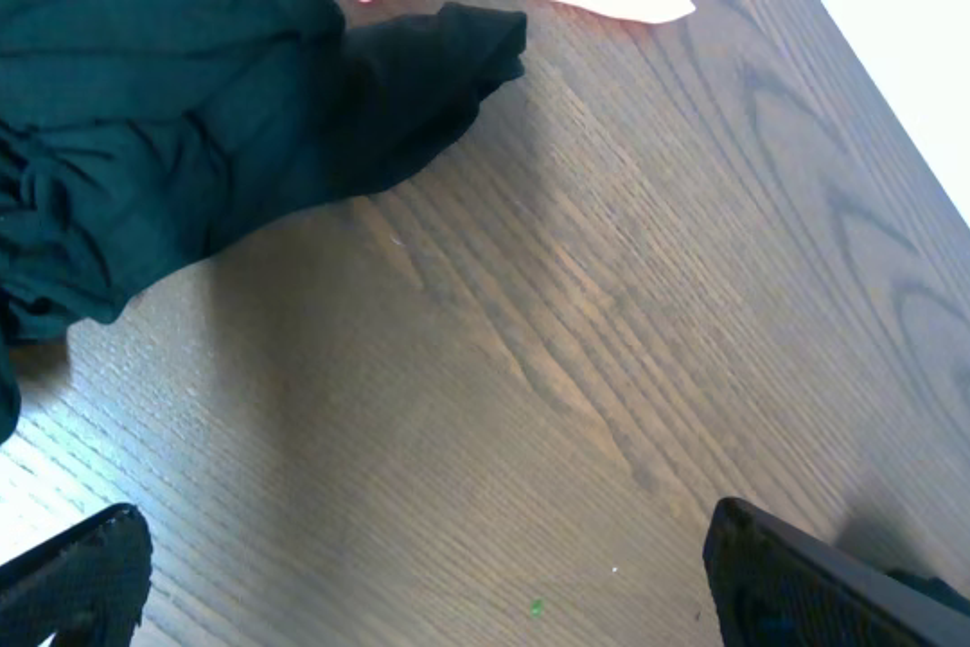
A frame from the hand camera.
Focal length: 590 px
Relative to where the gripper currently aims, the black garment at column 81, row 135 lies 10.1 centimeters left and 4.6 centimeters up.
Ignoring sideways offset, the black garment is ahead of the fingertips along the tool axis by 11.3 centimeters.
